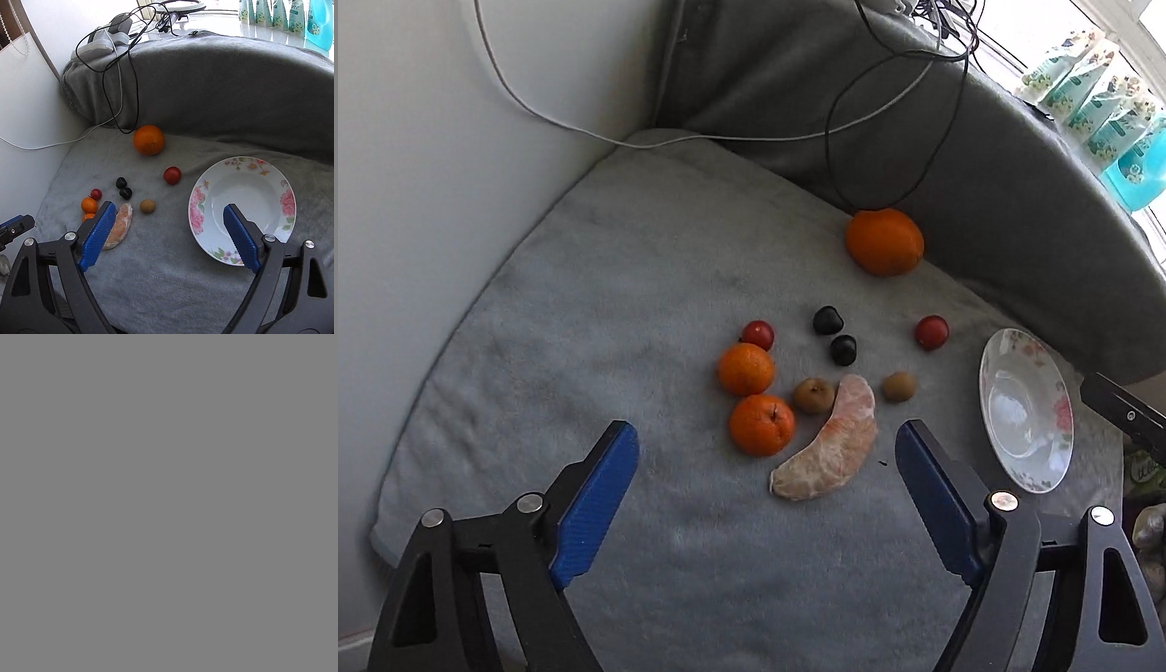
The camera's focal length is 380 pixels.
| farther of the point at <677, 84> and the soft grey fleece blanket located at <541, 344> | the point at <677, 84> |
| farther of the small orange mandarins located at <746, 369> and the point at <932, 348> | the point at <932, 348> |
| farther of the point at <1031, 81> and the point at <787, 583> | the point at <1031, 81> |
